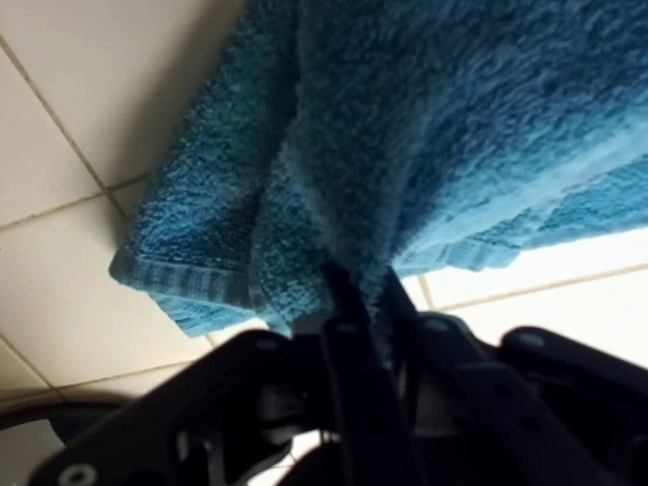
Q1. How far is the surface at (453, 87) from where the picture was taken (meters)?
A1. Maybe 0.156 meters.

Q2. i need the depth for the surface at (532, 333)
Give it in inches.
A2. Approximately 5.1 inches.

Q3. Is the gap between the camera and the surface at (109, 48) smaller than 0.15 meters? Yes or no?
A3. no

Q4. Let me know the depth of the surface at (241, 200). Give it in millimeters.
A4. Approximately 209 millimeters.

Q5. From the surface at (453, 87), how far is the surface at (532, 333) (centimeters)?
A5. Estimated: 6.7 centimeters.

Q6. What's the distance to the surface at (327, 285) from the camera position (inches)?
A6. I'd estimate 6.1 inches.

